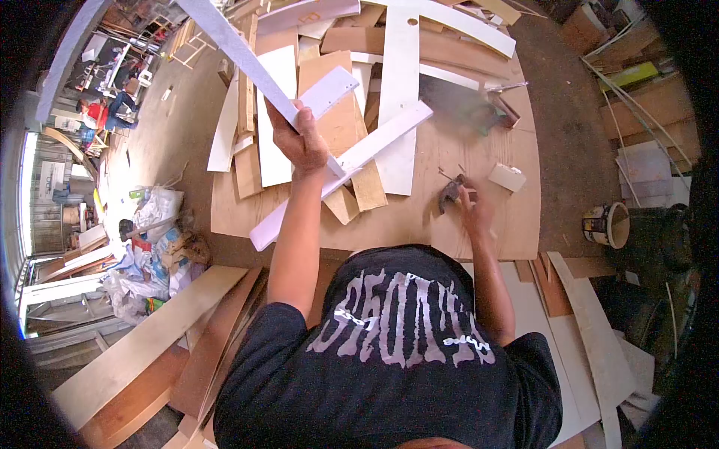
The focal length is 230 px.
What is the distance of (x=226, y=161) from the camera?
0.74 m

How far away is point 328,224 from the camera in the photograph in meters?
0.69

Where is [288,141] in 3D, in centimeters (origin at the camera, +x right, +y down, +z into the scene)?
(-9.8, -10.7, 30.7)

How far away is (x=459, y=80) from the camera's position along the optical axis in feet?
1.94

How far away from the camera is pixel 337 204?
67.5 centimetres

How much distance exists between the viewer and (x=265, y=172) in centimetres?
69.2

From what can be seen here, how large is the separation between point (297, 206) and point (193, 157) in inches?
84.77

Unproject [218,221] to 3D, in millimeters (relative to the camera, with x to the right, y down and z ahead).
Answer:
(-544, 22, 791)

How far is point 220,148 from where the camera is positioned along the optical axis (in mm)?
751

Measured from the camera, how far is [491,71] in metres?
0.56

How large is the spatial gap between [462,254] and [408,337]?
1.357 ft

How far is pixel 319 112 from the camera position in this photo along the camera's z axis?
62.4 centimetres

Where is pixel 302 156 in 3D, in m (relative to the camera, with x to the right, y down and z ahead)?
(-0.082, -0.089, 0.329)

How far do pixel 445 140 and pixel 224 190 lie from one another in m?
0.82

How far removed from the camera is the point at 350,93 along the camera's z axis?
2.024 ft

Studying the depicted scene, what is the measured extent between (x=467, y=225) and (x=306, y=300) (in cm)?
38.6

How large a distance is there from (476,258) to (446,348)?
0.27 metres

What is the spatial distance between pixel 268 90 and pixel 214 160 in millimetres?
741
